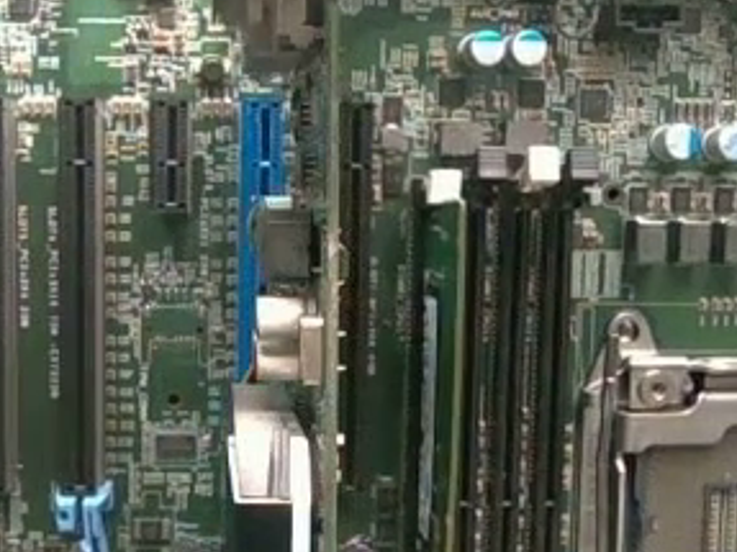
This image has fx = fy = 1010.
Seen from the camera, the blue connector strip at 263,157 lies at a depth of 22.7 cm.
The straight-line distance between the surface at 50,252 and the green motherboard at 150,353 is 3.3 cm.
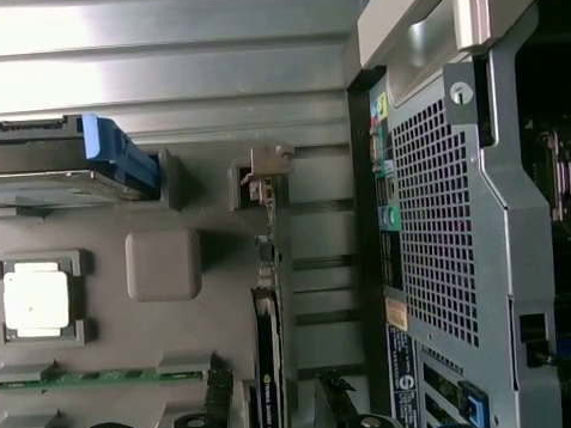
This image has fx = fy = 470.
Seen from the camera, the gpu at 267,385 lies at a depth of 25.1 cm.
The straight-line distance between the surface at 534,395 and the grey holder at 111,331 is 25.4 cm.
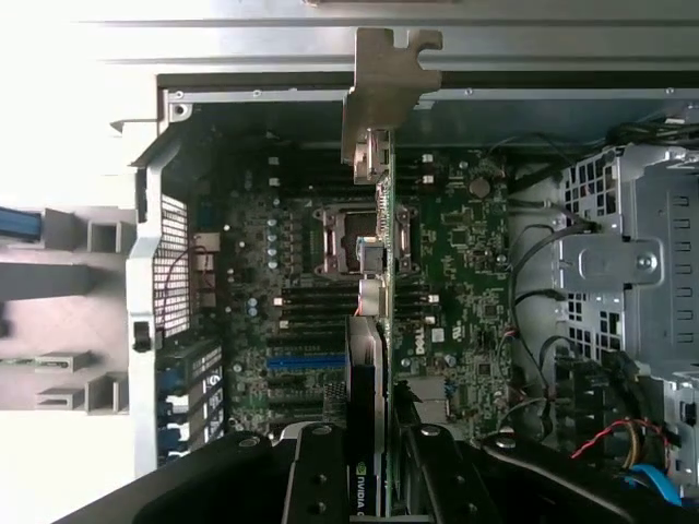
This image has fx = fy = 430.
Seen from the camera, the green motherboard at 459,251 lies at a depth of 42.9 cm.
The straight-line distance between the gpu at 368,372 and the green motherboard at 459,251 is 31.9 cm.
